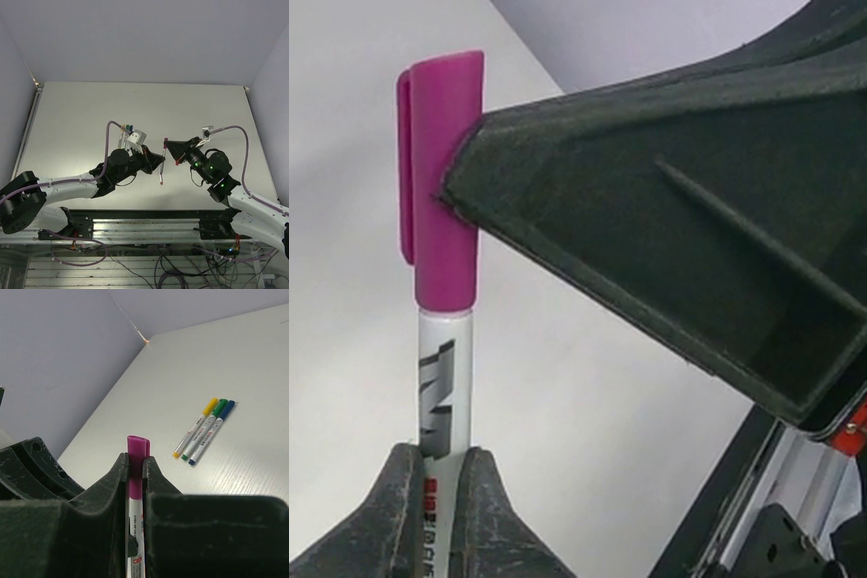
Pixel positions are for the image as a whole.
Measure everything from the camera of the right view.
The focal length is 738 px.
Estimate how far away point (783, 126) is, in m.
0.12
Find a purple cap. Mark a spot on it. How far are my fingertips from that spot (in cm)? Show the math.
Where the fingertips would meet: pixel (486, 472), depth ≈ 14.9 cm
Purple cap: pixel (445, 259), depth ≈ 12.1 cm
Ahead = object depth - fingertip depth = 12.1 - 14.9 = -2.8 cm
Right of the fingertips ≈ -0.7 cm
Down from the fingertips ≈ -3.9 cm
Straight-line distance = √(ahead² + right² + down²) = √((-2.8)² + (-0.7)² + (-3.9)²) = 4.9 cm
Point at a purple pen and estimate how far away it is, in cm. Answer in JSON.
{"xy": [445, 396], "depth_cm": 13.3}
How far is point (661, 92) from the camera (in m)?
0.12
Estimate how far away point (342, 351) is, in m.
0.37
